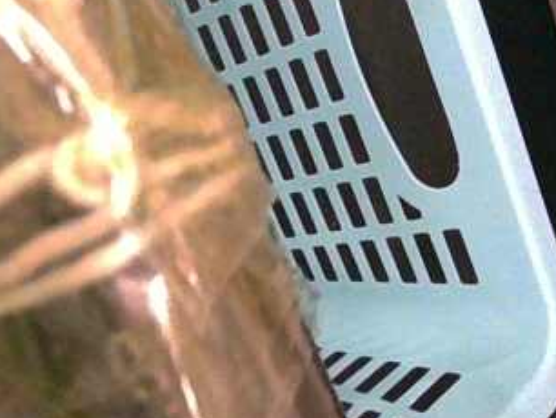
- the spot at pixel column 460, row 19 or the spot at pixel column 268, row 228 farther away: spot at pixel column 460, row 19
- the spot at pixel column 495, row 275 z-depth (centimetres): 27.6
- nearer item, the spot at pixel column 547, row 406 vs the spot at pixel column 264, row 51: spot at pixel column 547, row 406
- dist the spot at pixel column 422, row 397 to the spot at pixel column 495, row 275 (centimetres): 5.5
